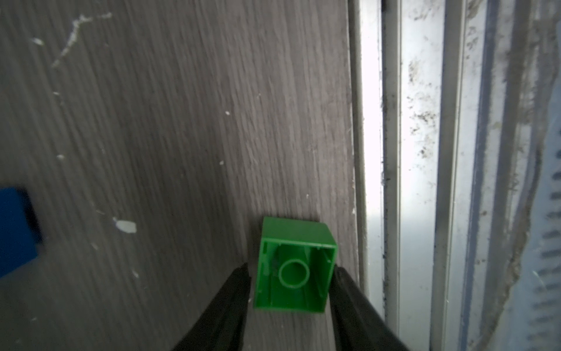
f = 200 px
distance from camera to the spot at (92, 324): 10.2 cm
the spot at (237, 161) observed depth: 9.3 cm
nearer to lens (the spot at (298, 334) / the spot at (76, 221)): The spot at (76, 221)
